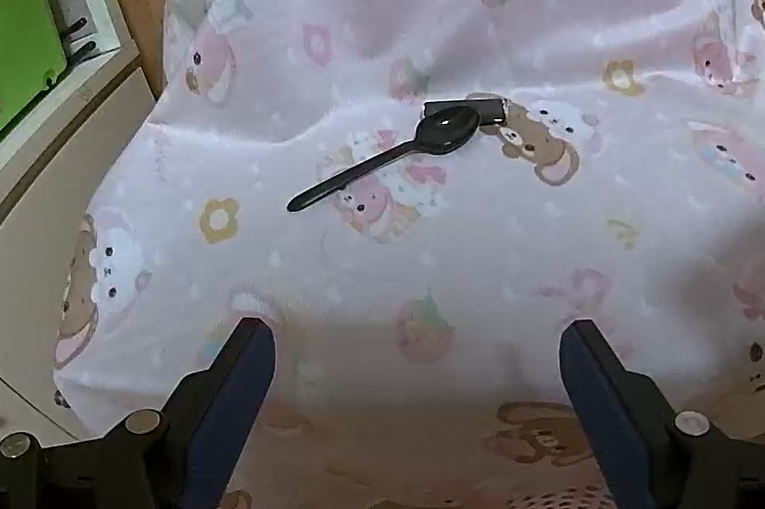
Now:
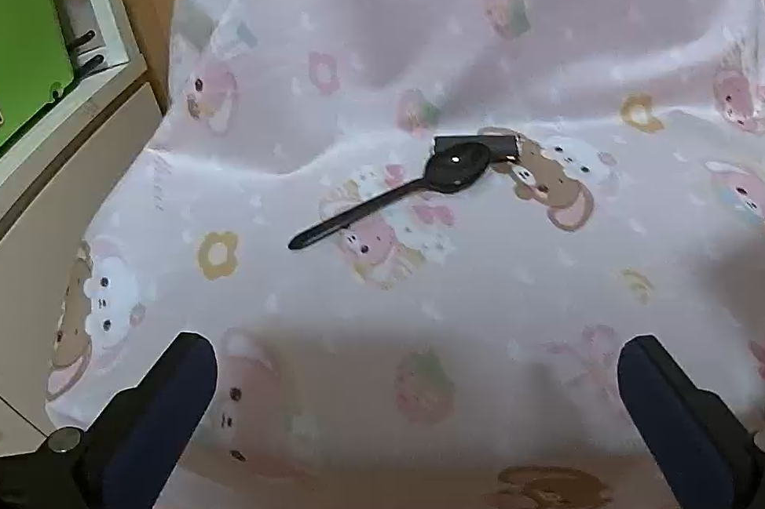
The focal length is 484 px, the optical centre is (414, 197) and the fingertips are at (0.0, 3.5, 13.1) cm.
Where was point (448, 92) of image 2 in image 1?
[436, 59]
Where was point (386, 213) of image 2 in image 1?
[380, 174]
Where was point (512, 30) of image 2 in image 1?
[496, 0]
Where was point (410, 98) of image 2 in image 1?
[400, 66]
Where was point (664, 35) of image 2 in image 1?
[643, 3]
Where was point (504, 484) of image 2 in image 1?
[503, 424]
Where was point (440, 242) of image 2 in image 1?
[433, 199]
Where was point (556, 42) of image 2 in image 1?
[539, 10]
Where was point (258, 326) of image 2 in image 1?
[263, 283]
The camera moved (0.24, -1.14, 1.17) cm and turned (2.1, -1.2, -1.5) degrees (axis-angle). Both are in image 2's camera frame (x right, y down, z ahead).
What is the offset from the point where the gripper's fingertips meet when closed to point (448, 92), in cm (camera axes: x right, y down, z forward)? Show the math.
In image 1: (436, 59)
Lens distortion: too large to triangulate
Depth by eye ≈ 28.6 cm
Right of the camera = (x - centre x) · depth / focal length = (448 - 414) · 28.6 / 484 = 2.0 cm
Down from the camera = (y - centre y) · depth / focal length = (92 - 197) · 28.6 / 484 = -6.2 cm
From the fingertips = (right, down, depth) - fingertips = (2.0, -6.2, 28.6) - (0.0, 3.5, 13.1) = (2.0, -9.7, 15.5) cm
Between the fingers? no
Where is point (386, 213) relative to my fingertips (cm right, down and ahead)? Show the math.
In image 1: (380, 174)
Lens distortion: small
Without the rotation = (380, 174) rotated by (-2.1, 1.2, 1.5) degrees = (391, 191)
Shift in y = 191 - 213 = -22 px
Pixels from centre = 191 - 197 = -6 px
Depth = (focal length · move down - pixels from centre · move ahead) / shift = (484 · (-1.14) - (-6) · 1.17) / (-22) = (-551.76 - (-7.02)) / (-22) = -544.74 / (-22) = 24.8 cm
Right of the camera = (x - centre x) · depth / focal length = (386 - 414) · 24.8 / 484 = -1.4 cm
Down from the camera = (y - centre y) · depth / focal length = (213 - 197) · 24.8 / 484 = 0.8 cm
From the fingertips = (right, down, depth) - fingertips = (-1.4, 0.8, 24.8) - (0.0, 3.5, 13.1) = (-1.4, -2.7, 11.7) cm
Between the fingers? no
